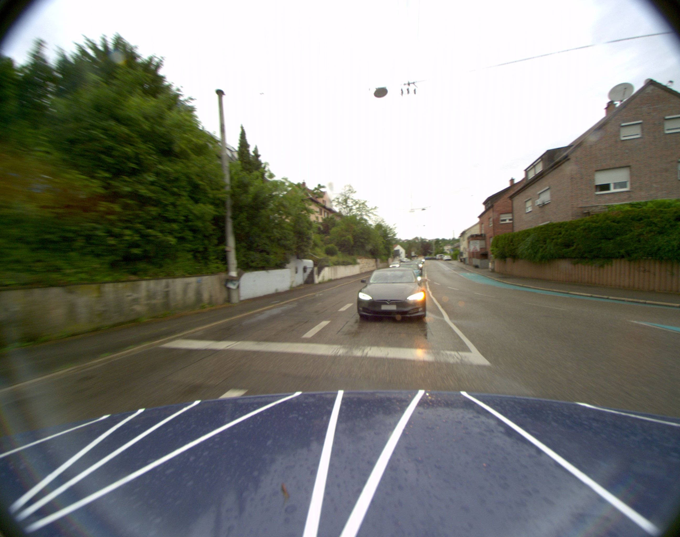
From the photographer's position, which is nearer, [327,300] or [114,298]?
[114,298]

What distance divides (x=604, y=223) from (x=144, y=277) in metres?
21.6

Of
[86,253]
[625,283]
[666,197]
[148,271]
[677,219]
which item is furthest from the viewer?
[666,197]

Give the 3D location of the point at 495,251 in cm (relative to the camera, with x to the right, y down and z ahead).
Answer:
(1458, -186, 2257)

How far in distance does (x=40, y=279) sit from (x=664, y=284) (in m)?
23.4

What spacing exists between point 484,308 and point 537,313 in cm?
157

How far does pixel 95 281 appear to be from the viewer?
6332 mm

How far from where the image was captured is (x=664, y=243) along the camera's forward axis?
11.1 meters

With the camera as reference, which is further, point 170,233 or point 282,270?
point 282,270

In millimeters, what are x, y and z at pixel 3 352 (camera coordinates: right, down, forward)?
(-6737, 1608, 4762)

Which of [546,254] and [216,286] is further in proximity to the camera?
[546,254]

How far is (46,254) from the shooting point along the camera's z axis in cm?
570

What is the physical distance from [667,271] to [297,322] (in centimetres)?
1746

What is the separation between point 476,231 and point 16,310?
54.7 meters

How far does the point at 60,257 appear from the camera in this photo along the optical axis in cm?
605

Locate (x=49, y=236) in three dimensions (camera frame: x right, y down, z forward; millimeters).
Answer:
(-7460, -895, 6107)

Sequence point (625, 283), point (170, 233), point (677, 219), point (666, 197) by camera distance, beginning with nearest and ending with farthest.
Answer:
point (170, 233)
point (677, 219)
point (625, 283)
point (666, 197)

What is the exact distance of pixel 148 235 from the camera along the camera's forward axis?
23.9ft

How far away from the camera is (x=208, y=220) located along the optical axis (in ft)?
30.2

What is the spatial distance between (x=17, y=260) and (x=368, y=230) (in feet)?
125

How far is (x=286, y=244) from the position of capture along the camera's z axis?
1515cm

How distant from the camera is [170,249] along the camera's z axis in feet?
24.9

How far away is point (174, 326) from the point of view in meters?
7.34
